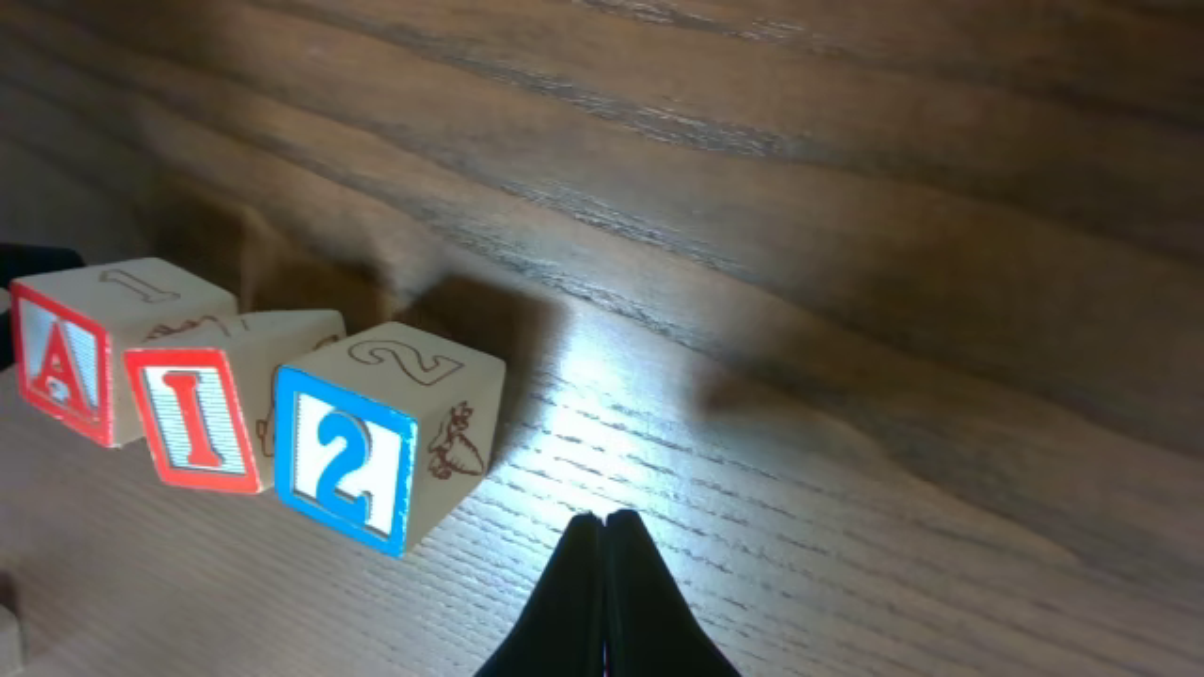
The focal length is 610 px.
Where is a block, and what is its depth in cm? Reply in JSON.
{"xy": [386, 397], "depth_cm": 10.0}
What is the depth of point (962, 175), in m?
0.089
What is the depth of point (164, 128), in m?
0.139
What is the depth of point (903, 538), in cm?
10.7
